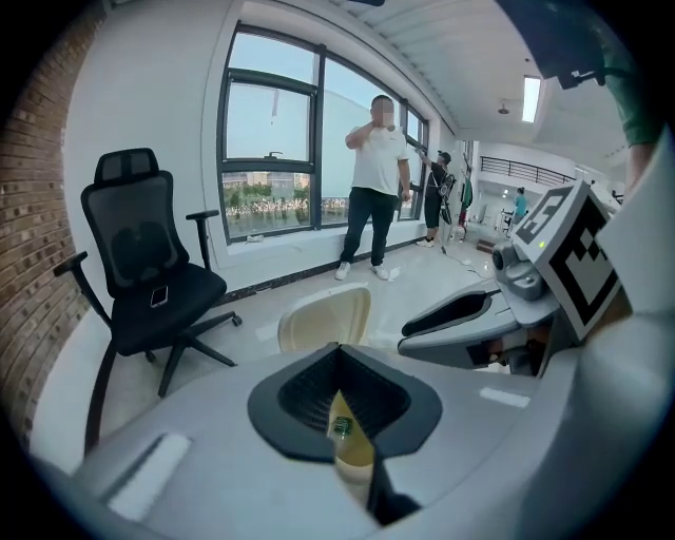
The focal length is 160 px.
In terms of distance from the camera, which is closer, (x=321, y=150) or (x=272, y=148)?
(x=272, y=148)

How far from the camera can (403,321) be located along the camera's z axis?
3.564 ft

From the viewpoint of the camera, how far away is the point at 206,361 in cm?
68.5

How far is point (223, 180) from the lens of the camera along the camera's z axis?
3.496ft

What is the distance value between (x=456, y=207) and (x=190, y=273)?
3.974 m

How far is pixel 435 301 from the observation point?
128.9cm

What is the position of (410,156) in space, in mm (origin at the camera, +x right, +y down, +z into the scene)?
(1376, -2065, 2422)

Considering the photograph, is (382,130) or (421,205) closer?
(382,130)

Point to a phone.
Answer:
(160, 297)

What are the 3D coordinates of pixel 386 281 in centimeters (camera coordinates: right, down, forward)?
(51.6, 13.4, 158.5)

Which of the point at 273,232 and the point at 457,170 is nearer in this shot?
the point at 273,232

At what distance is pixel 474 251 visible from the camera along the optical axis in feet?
8.582

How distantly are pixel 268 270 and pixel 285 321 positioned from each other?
3.893 ft

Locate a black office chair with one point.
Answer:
[147,264]

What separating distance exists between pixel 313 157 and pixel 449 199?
2751 mm

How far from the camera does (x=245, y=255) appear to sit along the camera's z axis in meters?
1.124

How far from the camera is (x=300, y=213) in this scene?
5.422 ft

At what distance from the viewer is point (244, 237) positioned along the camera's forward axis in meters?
1.324

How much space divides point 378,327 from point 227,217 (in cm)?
152.7
